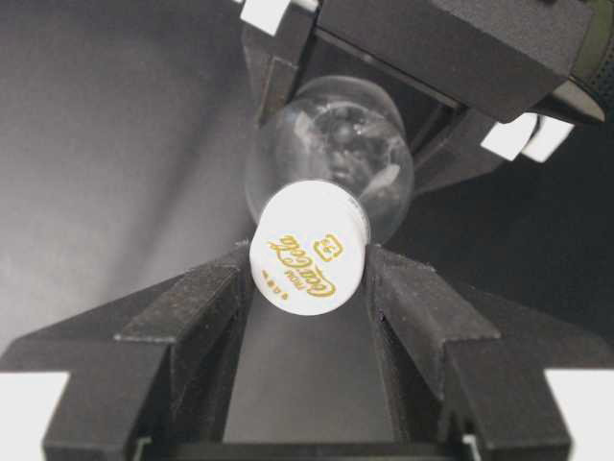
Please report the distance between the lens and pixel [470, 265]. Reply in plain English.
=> It's roughly 14.4 inches from the lens.
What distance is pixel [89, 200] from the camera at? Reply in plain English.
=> Somewhere near 14.8 inches.
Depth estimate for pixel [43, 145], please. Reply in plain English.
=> 14.5 inches, roughly.
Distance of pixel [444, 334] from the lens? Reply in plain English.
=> Maybe 3.6 inches.
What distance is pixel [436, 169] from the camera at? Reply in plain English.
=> 10.8 inches.
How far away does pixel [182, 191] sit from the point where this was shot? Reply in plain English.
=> Around 14.5 inches.
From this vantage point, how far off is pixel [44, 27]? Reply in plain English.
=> 13.7 inches, roughly.
